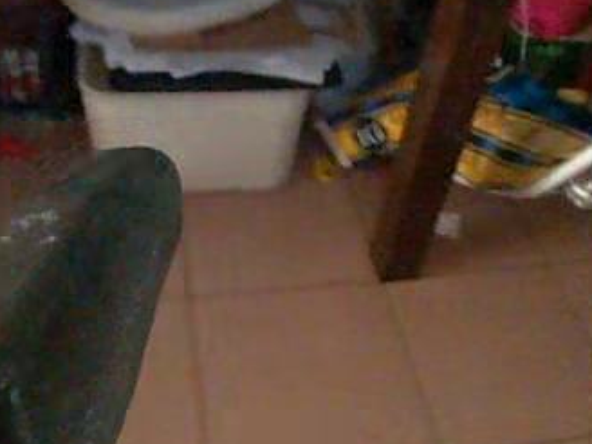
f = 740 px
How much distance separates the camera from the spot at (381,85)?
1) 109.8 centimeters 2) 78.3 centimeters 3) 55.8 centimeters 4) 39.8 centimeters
1

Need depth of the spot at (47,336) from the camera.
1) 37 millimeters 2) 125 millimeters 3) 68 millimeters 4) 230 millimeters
3

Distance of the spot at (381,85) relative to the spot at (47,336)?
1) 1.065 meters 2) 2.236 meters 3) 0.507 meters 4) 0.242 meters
1

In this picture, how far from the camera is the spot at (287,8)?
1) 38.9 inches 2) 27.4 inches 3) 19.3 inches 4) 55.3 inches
1

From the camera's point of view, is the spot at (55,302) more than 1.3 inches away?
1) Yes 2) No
1

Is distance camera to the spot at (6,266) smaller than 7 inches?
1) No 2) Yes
2

